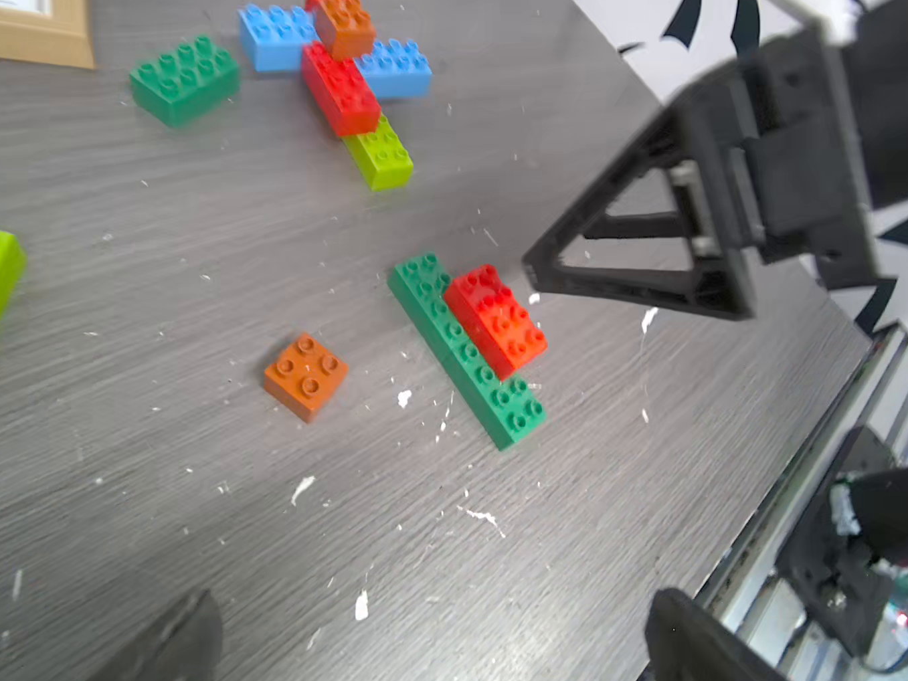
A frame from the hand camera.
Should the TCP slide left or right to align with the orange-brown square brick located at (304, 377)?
Left.
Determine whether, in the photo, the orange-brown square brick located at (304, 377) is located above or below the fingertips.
Above.
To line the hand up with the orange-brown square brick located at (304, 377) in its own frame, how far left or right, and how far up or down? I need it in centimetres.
6.3 centimetres to the left / 2.3 centimetres down.
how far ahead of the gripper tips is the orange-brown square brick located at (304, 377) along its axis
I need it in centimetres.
14.3 centimetres.
